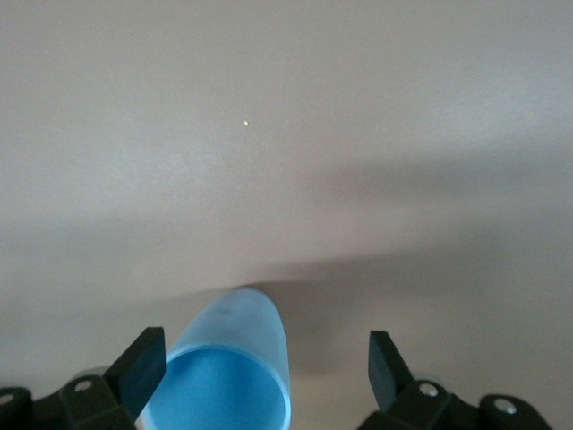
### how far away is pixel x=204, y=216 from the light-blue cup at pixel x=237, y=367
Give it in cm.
11.9 cm

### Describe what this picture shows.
A blue cup sits on a plain greyish surface near the two black jaws of a gripper.

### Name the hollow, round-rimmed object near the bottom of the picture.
It is a plastic cup.

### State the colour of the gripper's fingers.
The gripper's fingers are black.

